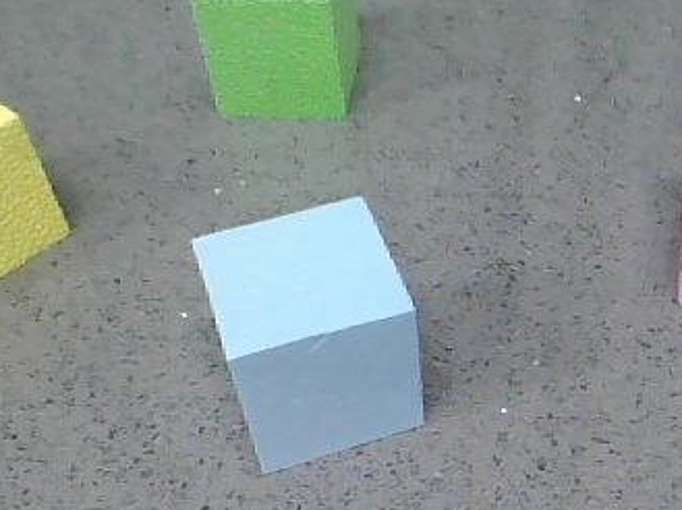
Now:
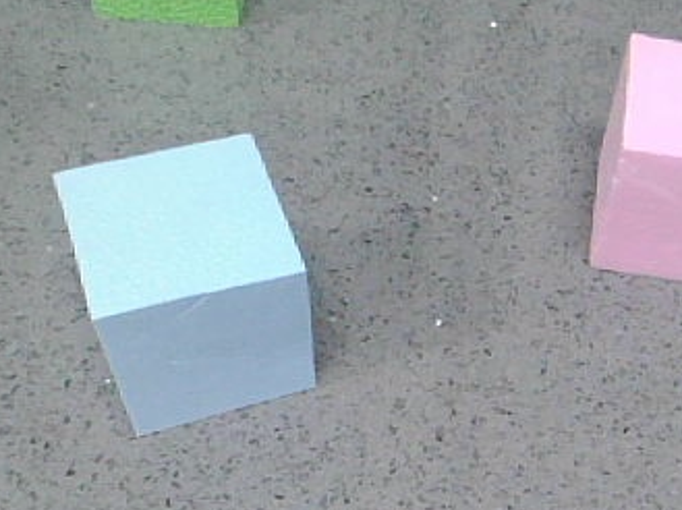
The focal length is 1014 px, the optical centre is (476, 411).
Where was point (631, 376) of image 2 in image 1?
out of view
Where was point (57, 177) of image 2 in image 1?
[194, 243]
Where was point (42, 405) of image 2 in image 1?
[179, 449]
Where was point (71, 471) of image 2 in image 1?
[206, 507]
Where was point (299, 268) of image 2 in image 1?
[409, 308]
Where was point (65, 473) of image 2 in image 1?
[200, 509]
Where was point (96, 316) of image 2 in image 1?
[230, 358]
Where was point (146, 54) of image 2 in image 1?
[264, 145]
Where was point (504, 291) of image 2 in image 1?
[597, 332]
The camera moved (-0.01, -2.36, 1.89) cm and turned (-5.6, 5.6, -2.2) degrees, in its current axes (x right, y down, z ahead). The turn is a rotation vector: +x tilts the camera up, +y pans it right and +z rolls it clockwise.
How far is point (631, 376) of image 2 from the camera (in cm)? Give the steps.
Same point in image 1: out of view, so can't triangulate
Estimated depth ≈ 35.5 cm
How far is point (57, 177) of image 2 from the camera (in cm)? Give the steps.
Same point in image 1: (194, 243)
Lens distortion: small
Without the rotation = (194, 243) rotated by (5.6, -5.6, 2.2) degrees = (85, 118)
Shift in y = 118 - 177 = -59 px
Pixels from centre = 118 - 411 = -293 px
Depth = (focal length · move down - pixels from centre · move ahead) / shift = (1014 · (-2.36) - (-293) · 1.89) / (-59) = (-2393.04 - (-553.77)) / (-59) = -1839.27 / (-59) = 31.2 cm
